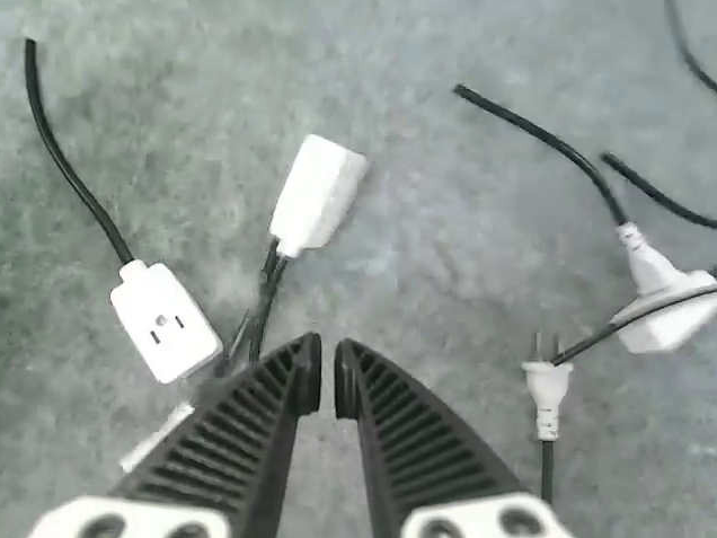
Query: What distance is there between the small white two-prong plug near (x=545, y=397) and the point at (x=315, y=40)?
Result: 22.4 centimeters
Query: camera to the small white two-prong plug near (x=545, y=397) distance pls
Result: 25.2 centimeters
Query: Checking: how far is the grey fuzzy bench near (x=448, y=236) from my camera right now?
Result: 27.1 centimeters
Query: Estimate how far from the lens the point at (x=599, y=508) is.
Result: 25.4 centimeters
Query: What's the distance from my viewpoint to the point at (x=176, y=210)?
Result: 25.4 centimeters
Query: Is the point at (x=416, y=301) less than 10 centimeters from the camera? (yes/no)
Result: no
